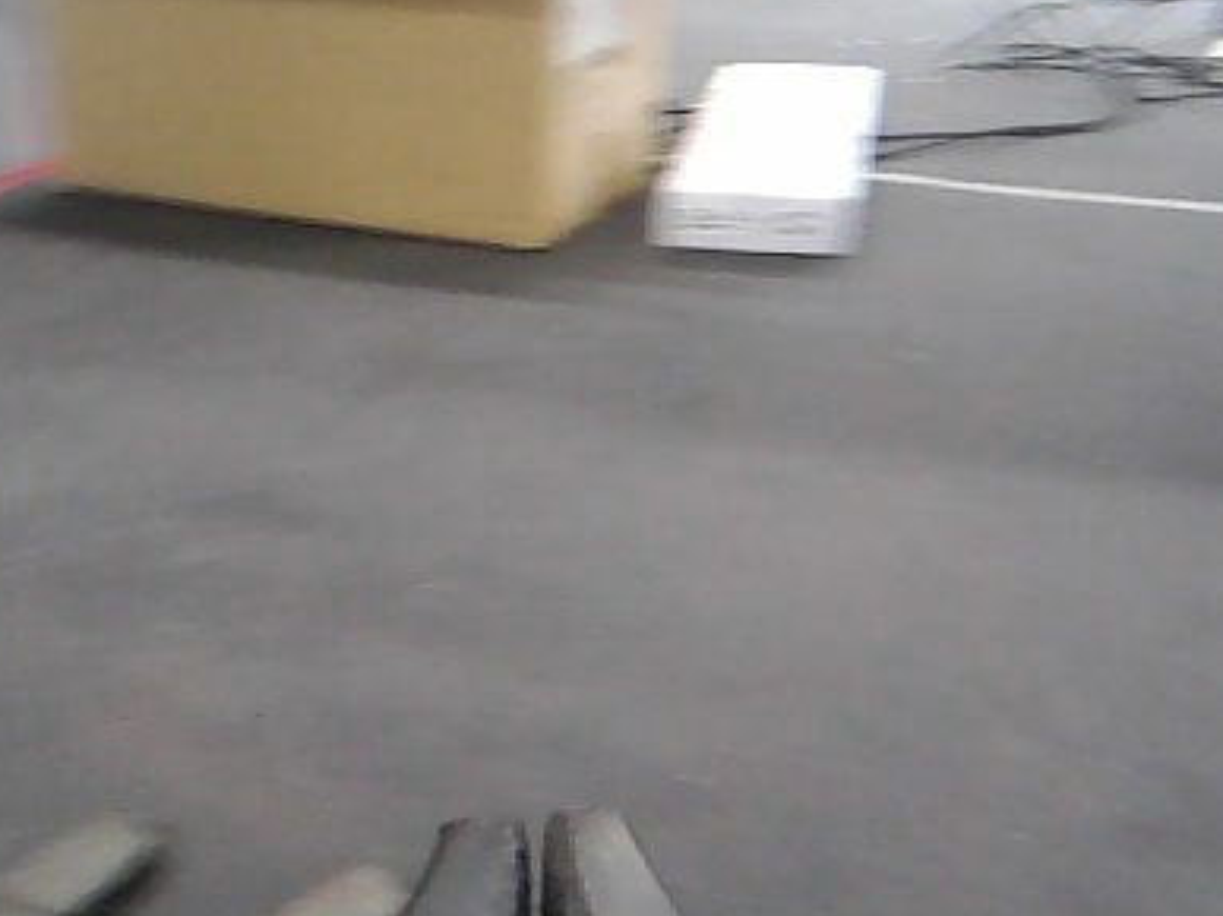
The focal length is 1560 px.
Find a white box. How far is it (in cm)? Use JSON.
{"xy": [769, 178], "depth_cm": 122.3}
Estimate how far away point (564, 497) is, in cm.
79.0
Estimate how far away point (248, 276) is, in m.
1.14
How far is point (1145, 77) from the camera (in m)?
1.92
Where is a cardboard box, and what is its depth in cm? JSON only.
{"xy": [418, 71], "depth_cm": 117.2}
